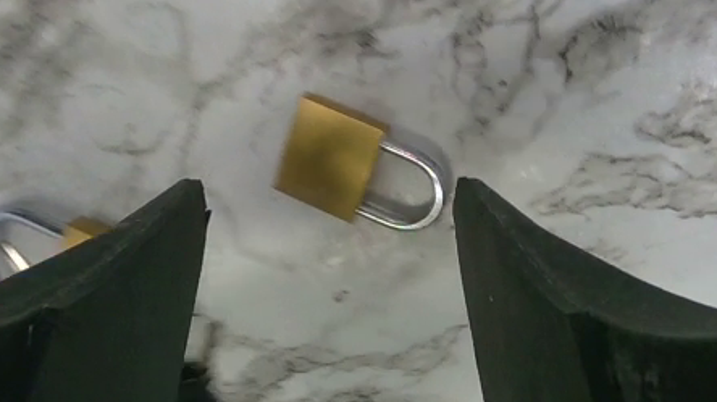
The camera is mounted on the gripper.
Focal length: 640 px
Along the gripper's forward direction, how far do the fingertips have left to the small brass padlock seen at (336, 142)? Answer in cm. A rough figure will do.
5 cm
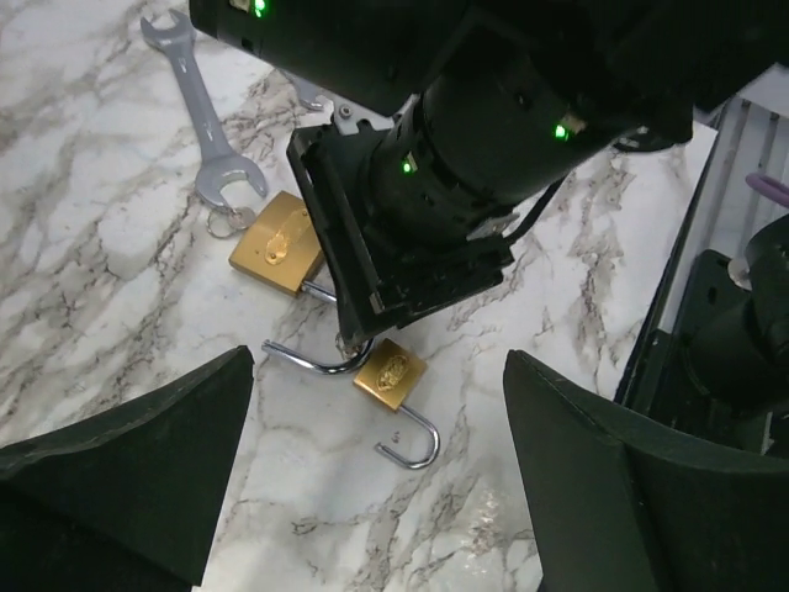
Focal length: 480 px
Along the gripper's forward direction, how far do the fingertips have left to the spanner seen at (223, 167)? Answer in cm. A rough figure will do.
23 cm
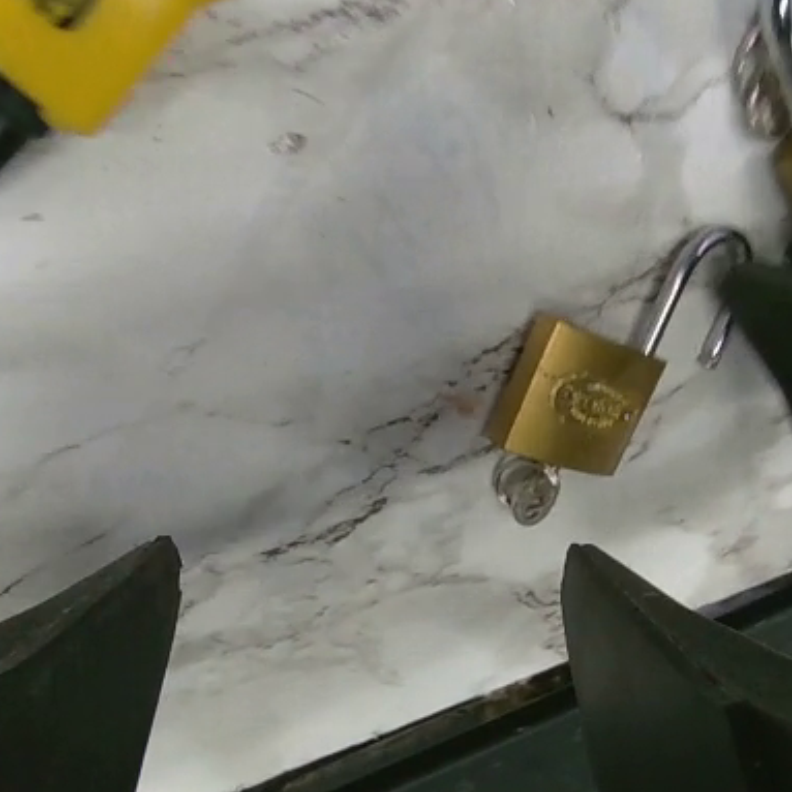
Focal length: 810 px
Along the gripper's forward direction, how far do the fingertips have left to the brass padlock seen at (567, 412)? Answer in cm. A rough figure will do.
4 cm
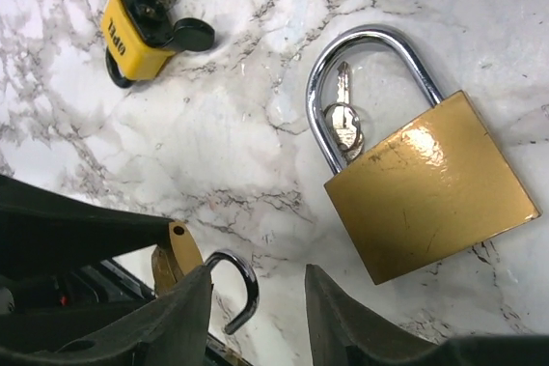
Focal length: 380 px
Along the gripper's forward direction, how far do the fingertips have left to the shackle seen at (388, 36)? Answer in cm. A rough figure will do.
7 cm
